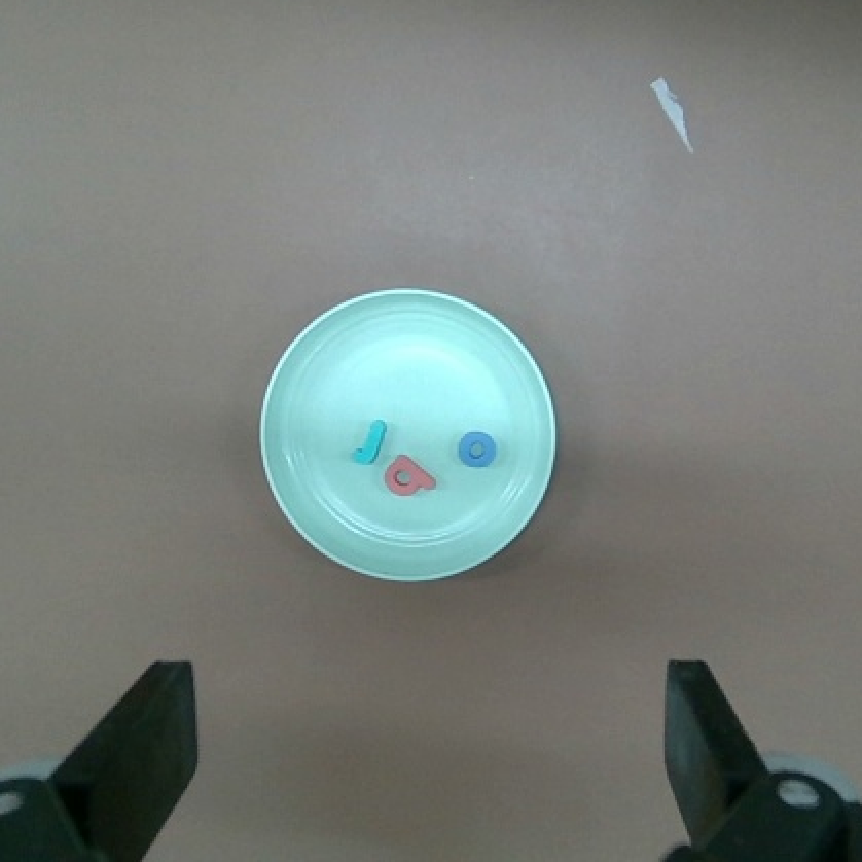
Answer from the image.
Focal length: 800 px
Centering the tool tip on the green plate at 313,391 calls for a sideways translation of 10.9cm to the left.
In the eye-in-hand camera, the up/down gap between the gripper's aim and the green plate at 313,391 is 1.8cm up.
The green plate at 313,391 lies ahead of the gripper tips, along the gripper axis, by 39.3cm.
